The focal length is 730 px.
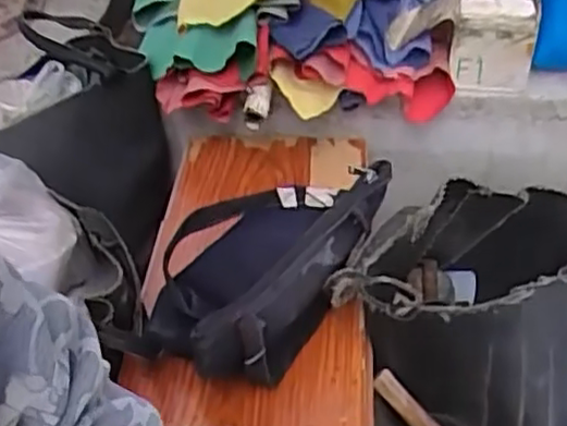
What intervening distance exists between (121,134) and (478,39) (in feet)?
1.733

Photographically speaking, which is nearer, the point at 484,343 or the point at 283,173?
the point at 484,343

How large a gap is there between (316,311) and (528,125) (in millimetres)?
454

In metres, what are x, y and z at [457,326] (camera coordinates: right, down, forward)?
(0.164, 0.107, 0.690)

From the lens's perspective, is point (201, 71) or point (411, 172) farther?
point (411, 172)

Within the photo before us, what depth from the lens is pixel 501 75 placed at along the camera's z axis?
100.9cm

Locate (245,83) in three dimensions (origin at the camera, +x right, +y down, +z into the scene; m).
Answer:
(-0.054, -0.180, 1.037)

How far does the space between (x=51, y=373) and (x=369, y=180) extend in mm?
526

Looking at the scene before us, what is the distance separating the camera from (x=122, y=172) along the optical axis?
1.159 m

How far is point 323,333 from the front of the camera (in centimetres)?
76.9

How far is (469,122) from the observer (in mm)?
1055

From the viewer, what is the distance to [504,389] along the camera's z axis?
27.93 inches

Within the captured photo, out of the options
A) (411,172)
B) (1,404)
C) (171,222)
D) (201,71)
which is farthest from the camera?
(411,172)

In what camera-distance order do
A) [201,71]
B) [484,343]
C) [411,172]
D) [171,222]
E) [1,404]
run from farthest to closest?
[411,172] → [201,71] → [171,222] → [484,343] → [1,404]

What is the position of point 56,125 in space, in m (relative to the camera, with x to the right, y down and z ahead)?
(-0.366, -0.139, 1.175)

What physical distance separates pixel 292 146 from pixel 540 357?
0.505m

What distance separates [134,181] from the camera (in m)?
1.155

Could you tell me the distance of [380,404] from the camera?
930 mm

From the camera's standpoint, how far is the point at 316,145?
3.594 feet

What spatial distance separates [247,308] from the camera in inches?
26.55

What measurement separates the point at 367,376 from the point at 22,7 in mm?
854

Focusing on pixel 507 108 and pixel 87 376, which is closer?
pixel 87 376

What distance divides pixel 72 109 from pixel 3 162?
38.6cm
